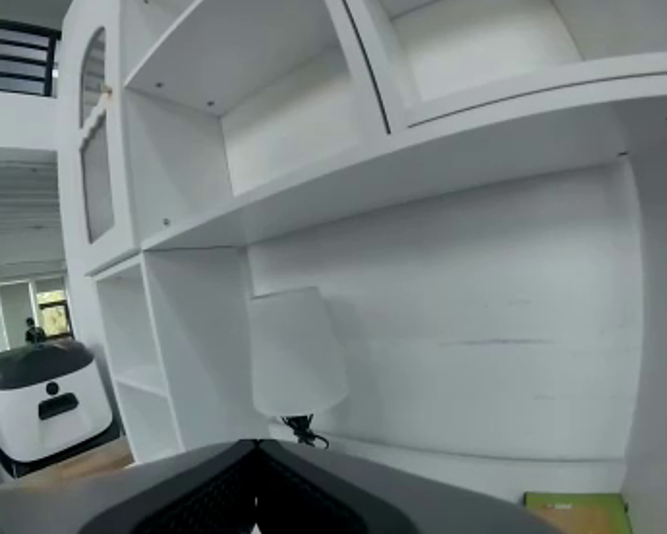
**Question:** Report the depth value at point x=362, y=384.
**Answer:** Somewhere near 52.0 cm.

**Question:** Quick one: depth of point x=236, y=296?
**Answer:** Estimated at 57.6 cm.

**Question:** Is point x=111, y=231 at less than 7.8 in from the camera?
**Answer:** nope

